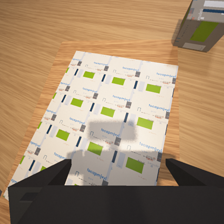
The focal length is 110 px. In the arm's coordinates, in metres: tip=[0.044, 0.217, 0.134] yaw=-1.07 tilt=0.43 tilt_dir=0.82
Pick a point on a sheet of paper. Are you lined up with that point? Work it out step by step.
Sheet of paper: pixel (104, 122)
Spot straight below the gripper: (119, 156)
Error right in the picture ≈ -0.021 m
Error up in the picture ≈ 0.050 m
Picture right, in the arm's axes = (cos(yaw), sin(yaw)) = (cos(-1.07), sin(-1.07)) = (0.480, -0.877)
Picture up, in the arm's axes = (-sin(yaw), cos(yaw)) = (0.877, 0.480)
Move = error right · picture right + error up · picture up = -0.021 · (0.480, -0.877) + 0.050 · (0.877, 0.480) = (0.034, 0.042) m
New position = tip + move = (0.044, 0.217) + (0.034, 0.042) = (0.078, 0.259) m
Distance to move = √(0.034² + 0.042²) = 0.054 m
Lined up (within 0.02 m)? 0.054 ≥ 0.02, so no
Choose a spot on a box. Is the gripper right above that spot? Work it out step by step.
Box: pixel (202, 22)
Spot straight below the gripper: (119, 156)
Error right in the picture ≈ 0.133 m
Error up in the picture ≈ 0.182 m
Picture right, in the arm's axes = (cos(yaw), sin(yaw)) = (cos(-1.07), sin(-1.07)) = (0.480, -0.877)
Picture up, in the arm's axes = (-sin(yaw), cos(yaw)) = (0.877, 0.480)
Move = error right · picture right + error up · picture up = 0.133 · (0.480, -0.877) + 0.182 · (0.877, 0.480) = (0.223, -0.029) m
New position = tip + move = (0.044, 0.217) + (0.223, -0.029) = (0.267, 0.188) m
Distance to move = √(0.223² + (-0.029)²) = 0.225 m
Lined up (within 0.02 m)? 0.225 ≥ 0.02, so no
